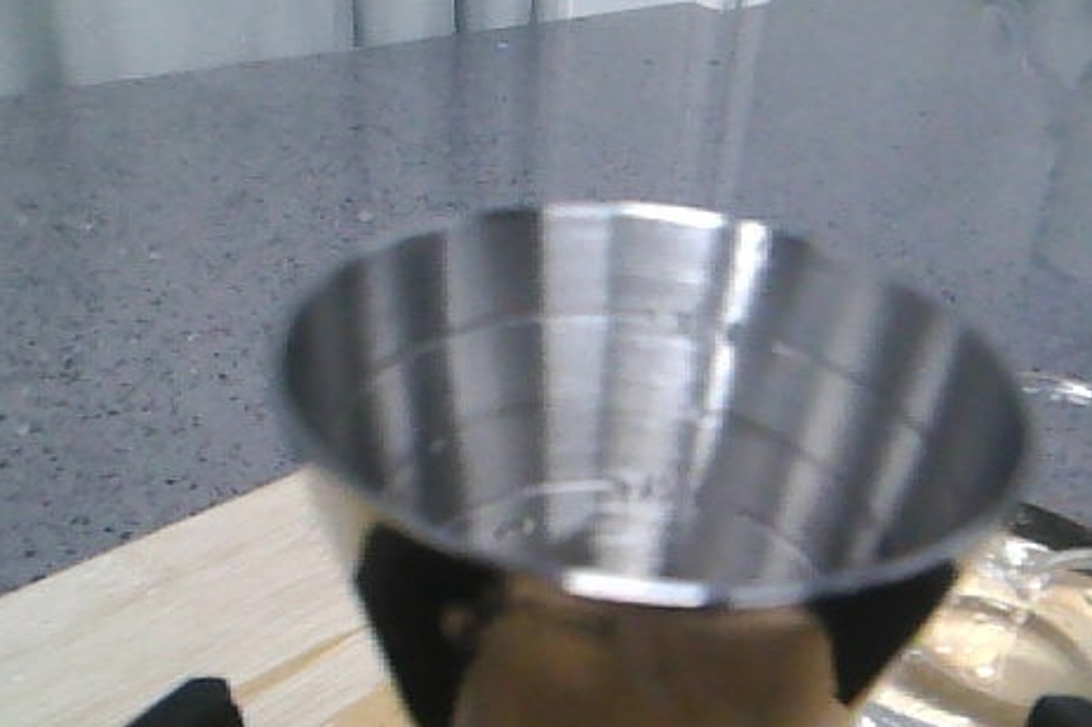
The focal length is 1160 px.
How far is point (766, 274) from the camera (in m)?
0.09
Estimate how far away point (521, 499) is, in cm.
9.8
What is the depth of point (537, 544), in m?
0.10
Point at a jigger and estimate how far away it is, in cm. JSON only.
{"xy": [657, 467], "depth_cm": 10.0}
